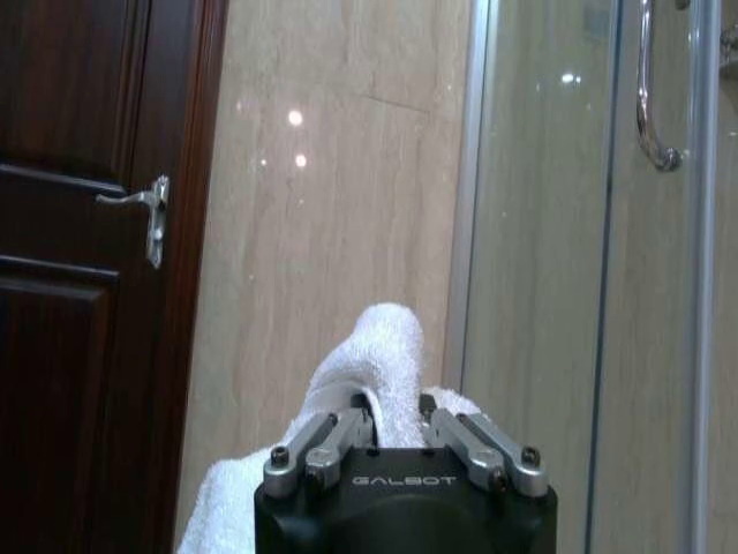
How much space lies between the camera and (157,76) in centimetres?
82.3

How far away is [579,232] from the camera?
498 mm

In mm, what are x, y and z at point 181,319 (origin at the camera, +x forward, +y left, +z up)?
(708, 367, -53)

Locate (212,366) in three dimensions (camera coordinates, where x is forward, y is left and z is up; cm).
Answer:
(73.1, 31.8, -12.4)

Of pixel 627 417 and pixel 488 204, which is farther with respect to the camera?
pixel 488 204

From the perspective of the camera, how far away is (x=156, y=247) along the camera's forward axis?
80.8 cm

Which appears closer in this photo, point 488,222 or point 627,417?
point 627,417

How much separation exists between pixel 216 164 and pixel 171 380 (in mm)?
323

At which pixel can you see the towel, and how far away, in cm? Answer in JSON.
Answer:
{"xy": [375, 346], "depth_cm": 21.0}

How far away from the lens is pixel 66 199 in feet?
2.58

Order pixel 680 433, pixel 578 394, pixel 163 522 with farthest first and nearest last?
1. pixel 163 522
2. pixel 578 394
3. pixel 680 433

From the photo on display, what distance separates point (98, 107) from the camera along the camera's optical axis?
0.80 m

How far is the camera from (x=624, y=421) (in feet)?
1.35

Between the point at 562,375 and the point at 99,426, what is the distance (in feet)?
2.94

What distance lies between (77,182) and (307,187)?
493 millimetres

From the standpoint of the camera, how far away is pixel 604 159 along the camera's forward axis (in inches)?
18.18

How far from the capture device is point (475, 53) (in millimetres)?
849

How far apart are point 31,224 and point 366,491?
97.8 centimetres
